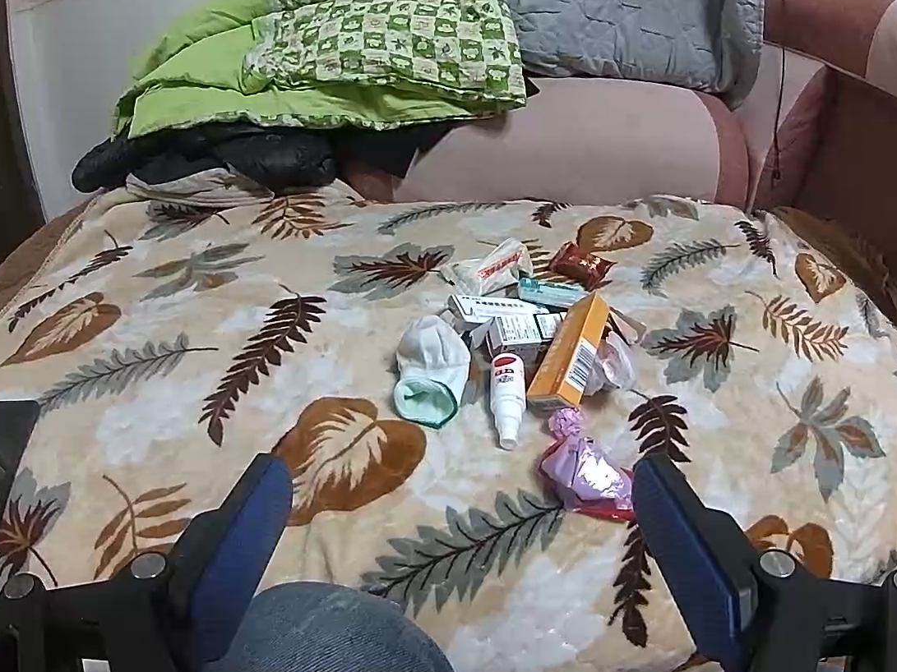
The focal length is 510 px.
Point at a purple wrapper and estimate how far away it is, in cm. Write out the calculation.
Position in the image: (586, 470)
Endpoints: (555, 494), (605, 455)
Size in the image = √((605 − 555)² + (494 − 455)²) = 63 px
True size ≈ 4.5 cm
Depth = focal length × true size / size in the image = 510 × 4.5 / 63 = 36.4 cm
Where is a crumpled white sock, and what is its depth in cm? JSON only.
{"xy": [430, 363], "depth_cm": 43.6}
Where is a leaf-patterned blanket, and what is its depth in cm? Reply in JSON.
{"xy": [154, 352], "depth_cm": 45.1}
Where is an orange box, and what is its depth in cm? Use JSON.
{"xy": [569, 352], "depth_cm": 42.0}
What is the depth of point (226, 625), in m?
0.073
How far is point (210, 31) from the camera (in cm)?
74.4
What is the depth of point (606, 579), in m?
0.307
